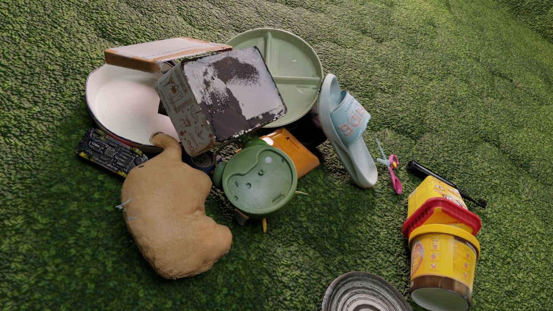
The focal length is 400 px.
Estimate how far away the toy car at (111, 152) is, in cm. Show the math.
Edges: (85, 133), (144, 162)
Real size ~ 10.0 cm
Apparent size = sqrt((144 - 85)**2 + (162 - 133)**2) = 66 px
Distance = focal length * real size / apparent size = 400 * 10.0 / 66 = 60.6 cm
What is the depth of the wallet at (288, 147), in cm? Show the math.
Edges: (272, 131), (310, 171)
Real size ~ 10.0 cm
Apparent size = sqrt((310 - 272)**2 + (171 - 131)**2) = 55 px
Distance = focal length * real size / apparent size = 400 * 10.0 / 55 = 72.7 cm
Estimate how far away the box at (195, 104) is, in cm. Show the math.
Edges: (105, 61), (264, 61)
Real size ~ 25.3 cm
Apparent size = 264 - 105 = 159 px
Distance = focal length * real size / apparent size = 400 * 25.3 / 159 = 63.6 cm
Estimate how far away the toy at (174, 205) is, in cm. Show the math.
Edges: (152, 133), (222, 257)
Real size ~ 19.9 cm
Apparent size = sqrt((222 - 152)**2 + (257 - 133)**2) = 142 px
Distance = focal length * real size / apparent size = 400 * 19.9 / 142 = 56.1 cm
